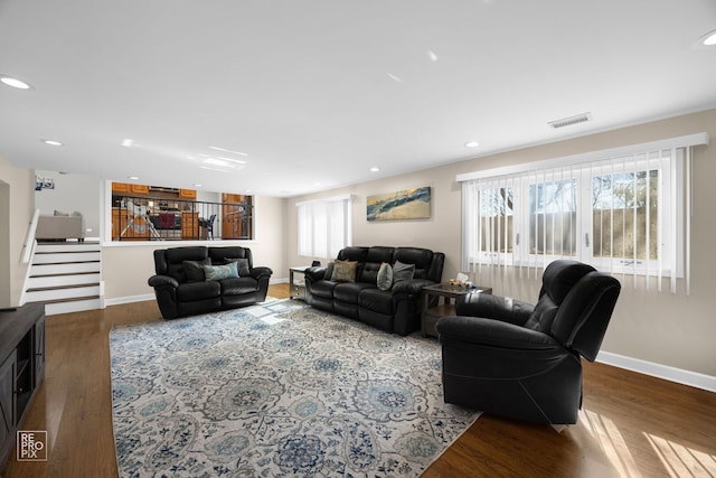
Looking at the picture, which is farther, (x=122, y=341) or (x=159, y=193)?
(x=159, y=193)

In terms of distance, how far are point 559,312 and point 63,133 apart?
4.61 meters

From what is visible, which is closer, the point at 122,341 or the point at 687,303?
the point at 687,303

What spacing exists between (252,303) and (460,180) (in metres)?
3.88

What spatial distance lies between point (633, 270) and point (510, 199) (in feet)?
4.29

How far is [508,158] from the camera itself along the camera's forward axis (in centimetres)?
355

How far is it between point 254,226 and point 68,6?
6008 mm

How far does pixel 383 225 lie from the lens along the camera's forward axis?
16.8 ft

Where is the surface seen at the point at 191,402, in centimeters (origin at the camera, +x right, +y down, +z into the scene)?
(-123, 121, 218)

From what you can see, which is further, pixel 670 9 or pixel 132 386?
pixel 132 386

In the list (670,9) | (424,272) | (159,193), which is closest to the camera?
(670,9)

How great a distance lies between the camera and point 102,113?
246 cm

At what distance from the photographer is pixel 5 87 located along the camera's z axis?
2.05 metres

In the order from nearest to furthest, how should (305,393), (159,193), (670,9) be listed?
(670,9) → (305,393) → (159,193)

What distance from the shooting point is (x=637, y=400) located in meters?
2.23

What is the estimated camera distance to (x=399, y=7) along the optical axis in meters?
1.36

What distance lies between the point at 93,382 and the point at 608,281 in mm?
3857

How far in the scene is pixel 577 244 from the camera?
3.00m

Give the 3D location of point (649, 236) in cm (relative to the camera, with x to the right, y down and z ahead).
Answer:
(261, -2, 264)

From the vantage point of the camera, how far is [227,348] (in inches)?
126

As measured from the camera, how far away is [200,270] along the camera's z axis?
4750 mm

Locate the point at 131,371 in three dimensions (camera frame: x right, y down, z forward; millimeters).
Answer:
(-2062, 1202, 2678)

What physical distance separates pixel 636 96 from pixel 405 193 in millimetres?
2870
